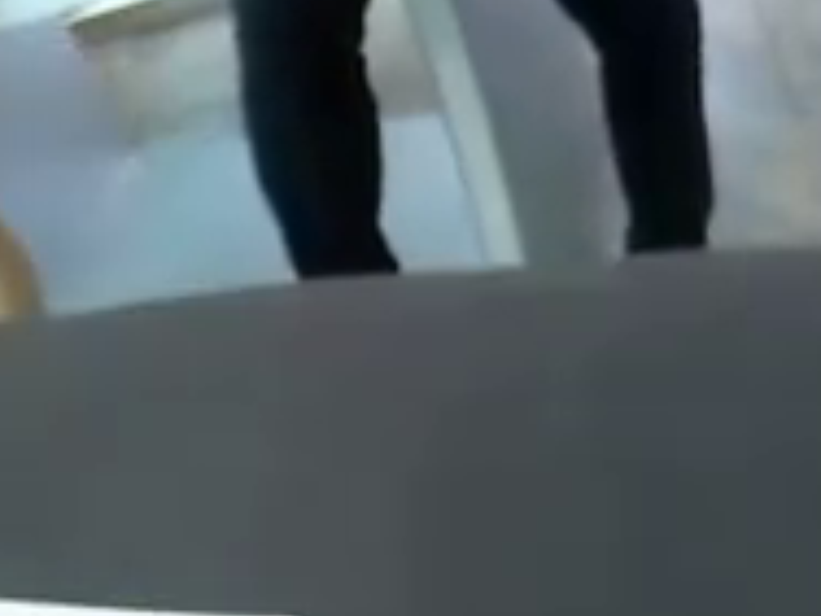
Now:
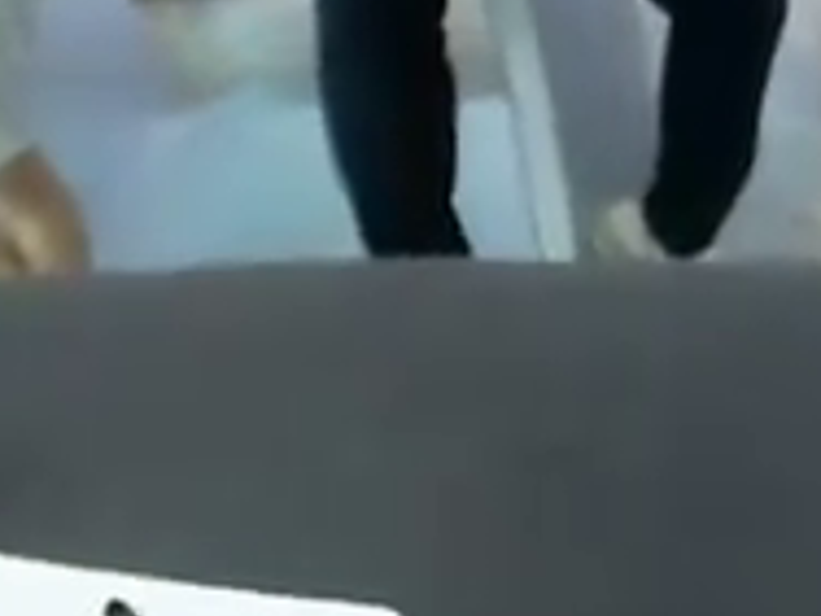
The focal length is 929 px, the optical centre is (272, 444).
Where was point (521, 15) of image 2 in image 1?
[450, 29]
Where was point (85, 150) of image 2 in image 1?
[37, 196]
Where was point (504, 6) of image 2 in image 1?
[432, 22]
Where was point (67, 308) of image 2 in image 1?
[9, 354]
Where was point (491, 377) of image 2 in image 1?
[389, 392]
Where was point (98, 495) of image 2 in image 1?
[27, 532]
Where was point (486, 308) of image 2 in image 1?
[386, 324]
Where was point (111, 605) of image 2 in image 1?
out of view
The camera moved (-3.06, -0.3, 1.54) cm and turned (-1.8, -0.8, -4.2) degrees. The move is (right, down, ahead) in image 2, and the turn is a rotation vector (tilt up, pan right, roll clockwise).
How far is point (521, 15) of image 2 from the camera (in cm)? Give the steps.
Same point in image 1: (450, 29)
Lens distortion: too large to triangulate
Depth by eye ~ 92.3 cm
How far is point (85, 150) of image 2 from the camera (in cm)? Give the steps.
Same point in image 1: (37, 196)
Lens distortion: too large to triangulate
Depth by eye ~ 214.3 cm
